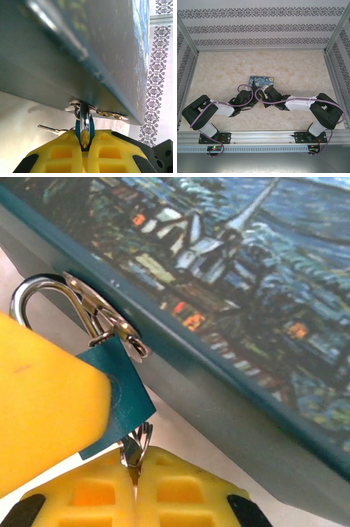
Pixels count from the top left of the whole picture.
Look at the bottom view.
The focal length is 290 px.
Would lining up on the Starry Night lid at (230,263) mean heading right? yes
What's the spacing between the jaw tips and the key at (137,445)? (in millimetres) 13 mm
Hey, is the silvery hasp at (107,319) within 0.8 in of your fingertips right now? no
